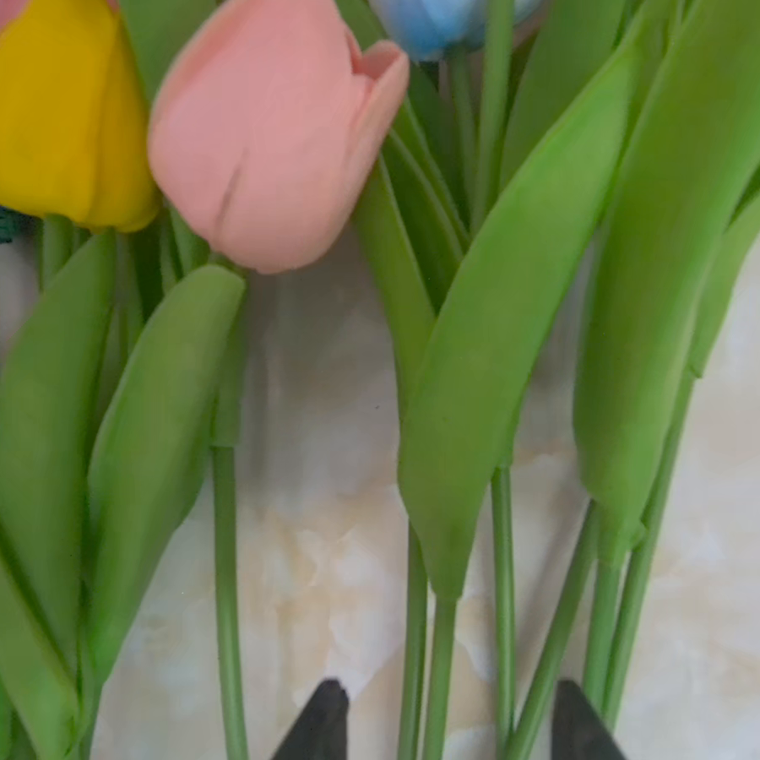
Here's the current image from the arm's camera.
With the camera turning leftward, would whatever is at the centre of the current view leave the shot later or earlier than the leaf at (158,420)? Answer: earlier
To slide the leaf away from the centre of the photo, which side of it should I push, right or left? Answer: right
